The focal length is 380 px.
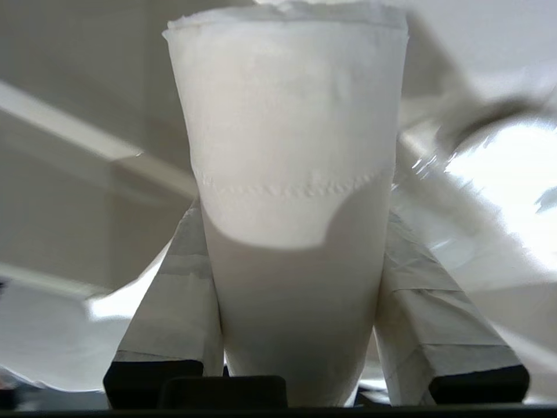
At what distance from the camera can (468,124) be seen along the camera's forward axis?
12.85 inches

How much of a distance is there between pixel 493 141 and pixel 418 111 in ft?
0.212

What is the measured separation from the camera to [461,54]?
28.5 cm

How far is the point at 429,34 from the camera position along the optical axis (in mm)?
271

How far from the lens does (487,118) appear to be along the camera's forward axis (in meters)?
0.318

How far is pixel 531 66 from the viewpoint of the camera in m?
0.293

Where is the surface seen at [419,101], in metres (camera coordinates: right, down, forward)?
(0.119, -0.091, 0.328)

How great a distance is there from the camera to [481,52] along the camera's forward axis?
284mm

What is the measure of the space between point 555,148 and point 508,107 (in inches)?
2.36

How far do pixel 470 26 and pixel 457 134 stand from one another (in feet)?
0.307

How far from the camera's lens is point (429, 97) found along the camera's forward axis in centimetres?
32.4

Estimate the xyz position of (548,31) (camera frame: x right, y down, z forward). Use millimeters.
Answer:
(182, -120, 268)

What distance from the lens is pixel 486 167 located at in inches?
13.79

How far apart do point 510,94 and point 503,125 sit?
0.024 meters

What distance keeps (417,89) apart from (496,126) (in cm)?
6.9

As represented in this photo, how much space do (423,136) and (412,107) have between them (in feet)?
0.110

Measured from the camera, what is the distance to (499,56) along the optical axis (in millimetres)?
286

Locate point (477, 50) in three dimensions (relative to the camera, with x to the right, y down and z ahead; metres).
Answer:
(0.143, -0.114, 0.282)
